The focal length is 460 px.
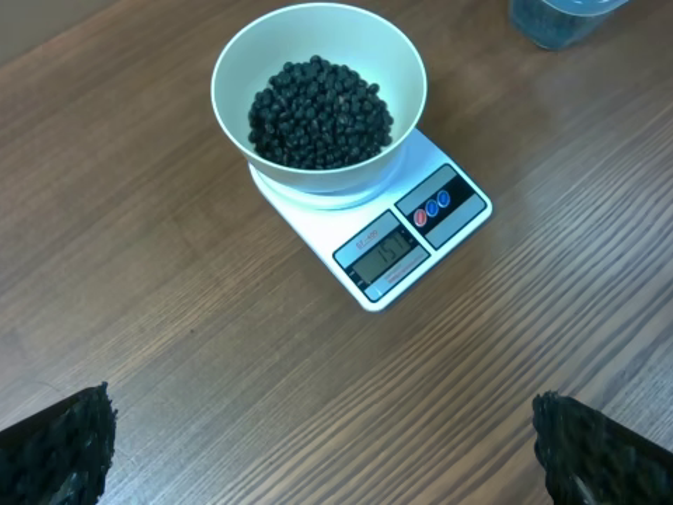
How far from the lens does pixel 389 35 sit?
0.375 m

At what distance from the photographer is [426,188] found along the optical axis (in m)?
0.408

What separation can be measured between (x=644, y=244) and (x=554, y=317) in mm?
115

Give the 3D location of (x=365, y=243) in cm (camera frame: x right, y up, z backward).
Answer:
(2.5, 0.8, -39.0)

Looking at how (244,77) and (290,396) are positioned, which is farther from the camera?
(244,77)

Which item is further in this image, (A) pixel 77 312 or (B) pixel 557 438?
(A) pixel 77 312

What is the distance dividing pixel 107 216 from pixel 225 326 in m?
0.159

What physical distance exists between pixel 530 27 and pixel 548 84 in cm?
6.4

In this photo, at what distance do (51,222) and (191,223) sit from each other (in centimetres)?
13.4

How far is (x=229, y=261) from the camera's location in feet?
1.342

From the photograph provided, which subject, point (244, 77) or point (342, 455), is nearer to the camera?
point (342, 455)

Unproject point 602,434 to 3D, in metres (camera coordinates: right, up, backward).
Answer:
(0.046, -0.031, -0.078)

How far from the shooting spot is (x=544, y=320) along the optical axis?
0.388 meters

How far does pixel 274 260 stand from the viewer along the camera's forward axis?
1.342 feet

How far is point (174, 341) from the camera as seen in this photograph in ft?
1.259

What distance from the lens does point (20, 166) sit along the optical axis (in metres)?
0.448

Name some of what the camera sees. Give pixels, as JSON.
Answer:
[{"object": "clear tub", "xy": [558, 17]}]

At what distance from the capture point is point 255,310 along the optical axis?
0.393 meters
